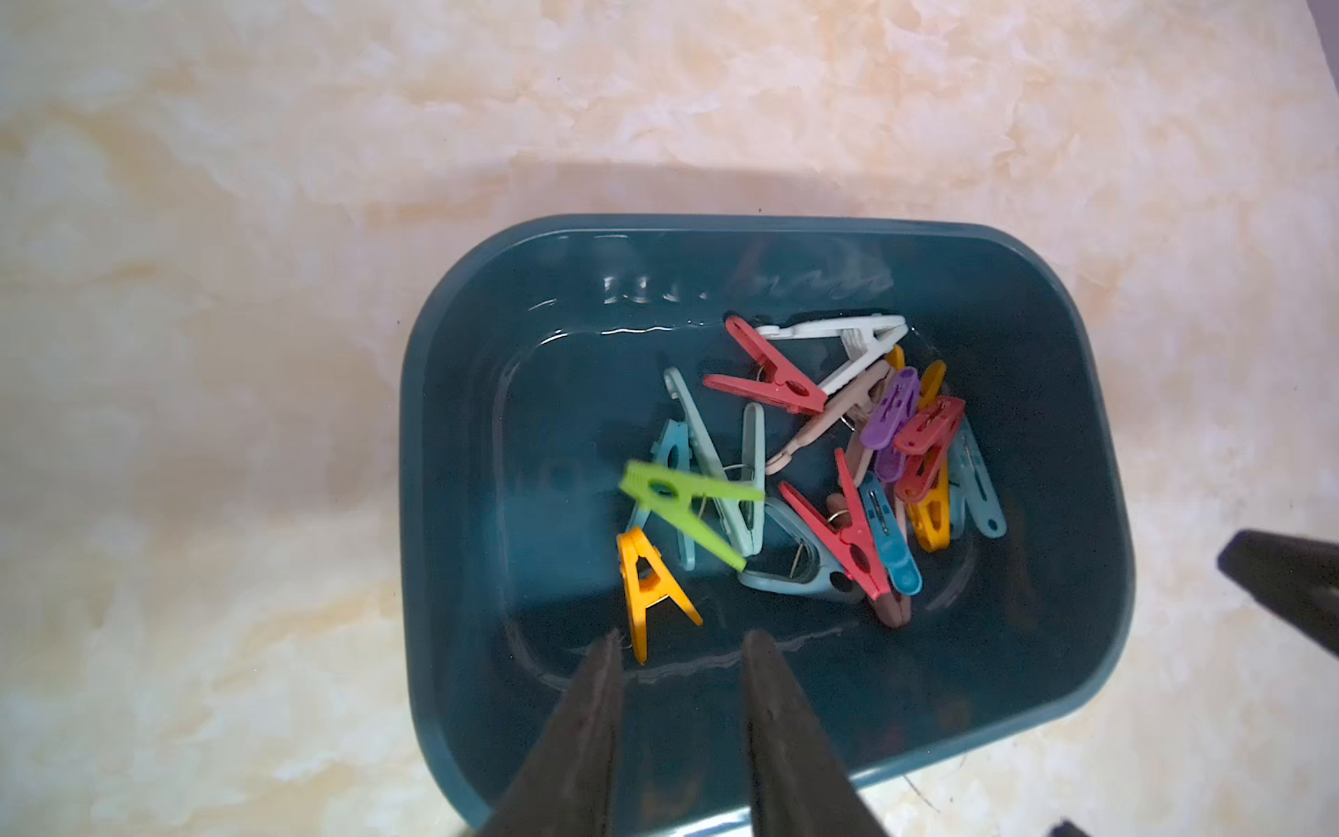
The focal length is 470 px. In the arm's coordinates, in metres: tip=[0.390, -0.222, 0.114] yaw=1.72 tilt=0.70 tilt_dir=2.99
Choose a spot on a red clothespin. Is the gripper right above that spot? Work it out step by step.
Red clothespin: pixel (788, 390)
Spot straight below the gripper: (614, 588)
Gap right in the image: about 0.073 m
Gap up in the image: about 0.076 m
Image right, in the arm's axes = (cos(yaw), sin(yaw)) = (cos(1.72), sin(1.72)) = (-0.149, 0.989)
Image up, in the arm's axes = (-sin(yaw), cos(yaw)) = (-0.989, -0.149)
Move = gap right * image right + gap up * image up = 0.073 * (-0.149, 0.989) + 0.076 * (-0.989, -0.149) = (-0.086, 0.061) m
Target = tip + move = (0.390, -0.222) + (-0.086, 0.061) = (0.304, -0.161) m
Length of the move = sqrt((-0.086)^2 + 0.061^2) = 0.105 m
Lined up (within 0.02 m)? 0.105 >= 0.02, so no
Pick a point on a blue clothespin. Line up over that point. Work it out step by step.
Blue clothespin: pixel (895, 553)
Spot straight below the gripper: (614, 588)
Gap right in the image: about 0.114 m
Gap up in the image: about 0.011 m
Image right, in the arm's axes = (cos(yaw), sin(yaw)) = (cos(1.72), sin(1.72)) = (-0.149, 0.989)
Image up, in the arm's axes = (-sin(yaw), cos(yaw)) = (-0.989, -0.149)
Move = gap right * image right + gap up * image up = 0.114 * (-0.149, 0.989) + 0.011 * (-0.989, -0.149) = (-0.028, 0.111) m
Target = tip + move = (0.390, -0.222) + (-0.028, 0.111) = (0.362, -0.111) m
Length of the move = sqrt((-0.028)^2 + 0.111^2) = 0.114 m
Already lined up (within 0.02 m)? 0.114 >= 0.02, so no
